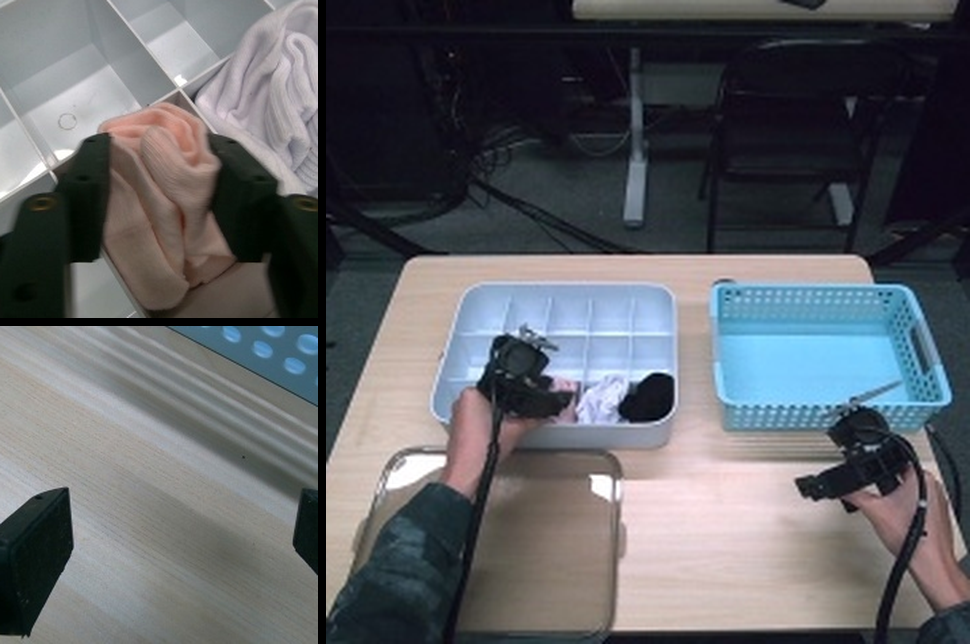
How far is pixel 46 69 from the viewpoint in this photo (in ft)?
0.59

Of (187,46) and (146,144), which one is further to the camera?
(187,46)

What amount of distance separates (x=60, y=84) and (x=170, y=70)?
6.9cm

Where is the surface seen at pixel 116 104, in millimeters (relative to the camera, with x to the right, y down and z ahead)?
(-26, -33, 176)

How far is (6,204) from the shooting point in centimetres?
10.8

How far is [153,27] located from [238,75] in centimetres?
9.5

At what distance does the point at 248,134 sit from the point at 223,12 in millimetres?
86

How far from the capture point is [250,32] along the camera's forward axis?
0.12 metres

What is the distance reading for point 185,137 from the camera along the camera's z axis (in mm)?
89

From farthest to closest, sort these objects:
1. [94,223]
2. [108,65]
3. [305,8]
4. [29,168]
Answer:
[108,65]
[29,168]
[305,8]
[94,223]

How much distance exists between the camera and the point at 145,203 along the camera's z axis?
0.289 feet

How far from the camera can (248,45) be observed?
0.12m

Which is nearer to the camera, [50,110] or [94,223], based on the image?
[94,223]

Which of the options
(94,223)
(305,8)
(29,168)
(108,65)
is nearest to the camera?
(94,223)

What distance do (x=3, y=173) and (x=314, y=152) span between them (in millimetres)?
154

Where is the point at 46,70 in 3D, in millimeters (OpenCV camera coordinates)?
(-70, -55, 179)

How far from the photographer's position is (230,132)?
0.12 meters

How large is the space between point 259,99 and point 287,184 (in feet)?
0.12

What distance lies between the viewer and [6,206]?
0.355 feet

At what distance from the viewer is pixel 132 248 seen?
89 millimetres

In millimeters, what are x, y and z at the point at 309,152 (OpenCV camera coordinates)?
(56, -3, 115)

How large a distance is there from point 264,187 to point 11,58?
148mm

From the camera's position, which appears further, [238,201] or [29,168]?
[29,168]
